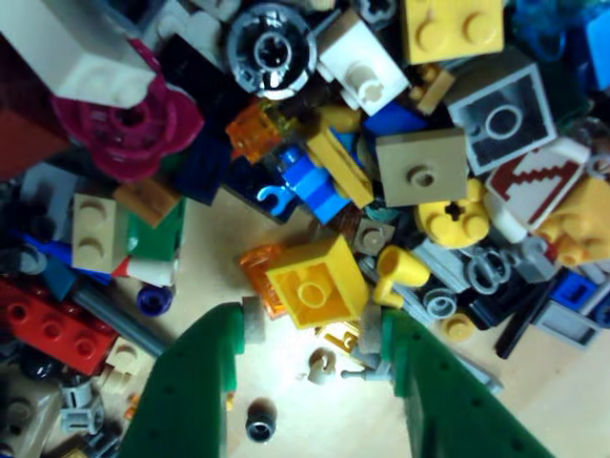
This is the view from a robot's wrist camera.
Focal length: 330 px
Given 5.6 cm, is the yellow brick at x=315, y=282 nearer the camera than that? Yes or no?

no

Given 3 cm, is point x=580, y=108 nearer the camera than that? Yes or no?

no

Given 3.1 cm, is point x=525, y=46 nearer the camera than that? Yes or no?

no

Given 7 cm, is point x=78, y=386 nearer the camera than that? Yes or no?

no

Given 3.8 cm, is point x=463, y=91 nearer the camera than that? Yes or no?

no

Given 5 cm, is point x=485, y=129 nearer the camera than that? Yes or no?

no

